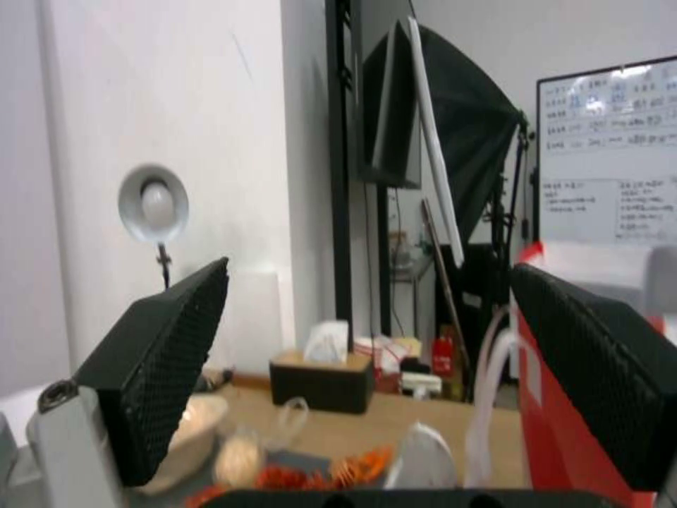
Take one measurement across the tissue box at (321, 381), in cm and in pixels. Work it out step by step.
True size ≈ 23.9 cm
Edges: (271, 379), (374, 384)
Size in the image = sqrt((374 - 271)^2 + (384 - 379)^2) = 103 px
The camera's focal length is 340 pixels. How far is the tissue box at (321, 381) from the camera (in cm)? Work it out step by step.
Depth = focal length * true size / size in the image = 340 * 23.9 / 103 = 78.9 cm
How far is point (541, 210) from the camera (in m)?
2.271
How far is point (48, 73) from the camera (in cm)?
118.4
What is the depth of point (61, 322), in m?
1.198
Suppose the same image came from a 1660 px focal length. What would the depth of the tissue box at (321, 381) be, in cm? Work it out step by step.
Depth = focal length * true size / size in the image = 1660 * 23.9 / 103 = 385.2 cm
